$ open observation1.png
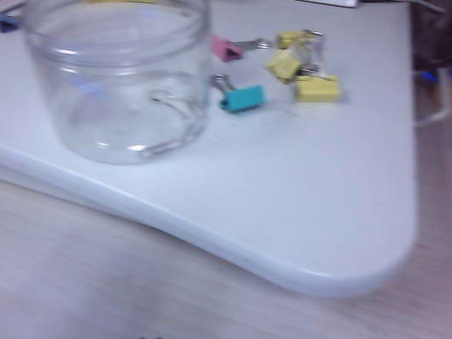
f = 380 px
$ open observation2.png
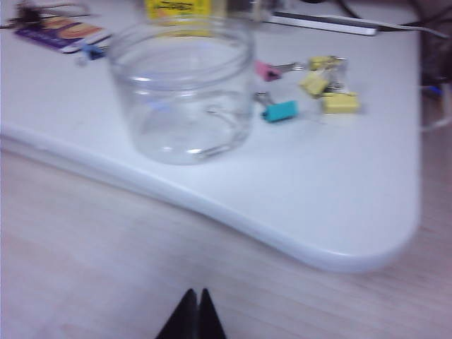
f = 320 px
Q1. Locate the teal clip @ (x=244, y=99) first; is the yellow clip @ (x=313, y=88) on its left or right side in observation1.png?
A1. Right.

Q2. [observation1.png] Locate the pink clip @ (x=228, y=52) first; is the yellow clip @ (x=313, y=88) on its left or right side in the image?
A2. Right.

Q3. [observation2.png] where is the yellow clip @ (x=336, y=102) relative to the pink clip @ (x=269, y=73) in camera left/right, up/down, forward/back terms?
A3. Right by 0.049 m / down by 0.038 m / back by 0.049 m.

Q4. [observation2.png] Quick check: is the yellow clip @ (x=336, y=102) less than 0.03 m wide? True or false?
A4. True.

